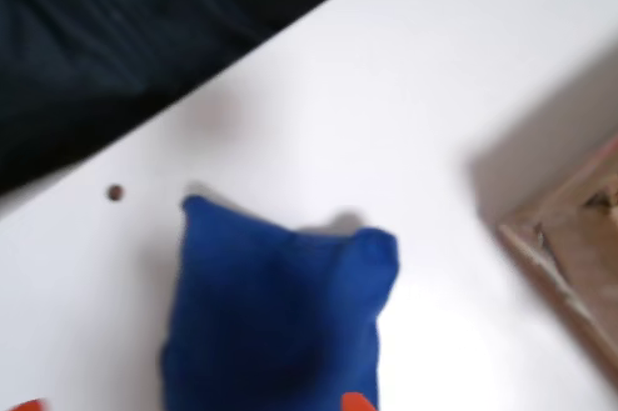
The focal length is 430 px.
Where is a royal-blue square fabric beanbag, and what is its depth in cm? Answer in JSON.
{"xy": [272, 340], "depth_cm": 16.6}
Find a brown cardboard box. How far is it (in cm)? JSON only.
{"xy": [617, 284], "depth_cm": 13.0}
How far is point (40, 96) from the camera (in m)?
0.241
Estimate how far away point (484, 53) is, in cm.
19.5
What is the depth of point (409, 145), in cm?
19.4
